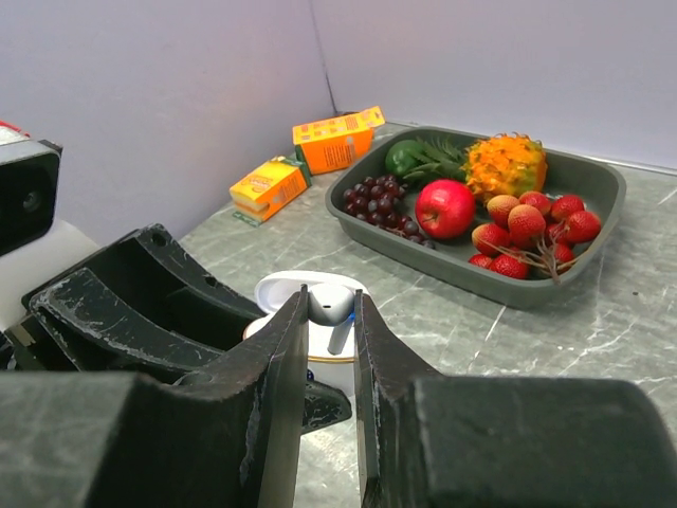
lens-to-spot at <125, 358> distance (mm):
155
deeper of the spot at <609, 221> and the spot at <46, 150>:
spot at <609, 221>
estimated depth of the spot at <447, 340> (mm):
464
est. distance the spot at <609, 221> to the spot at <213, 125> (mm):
617
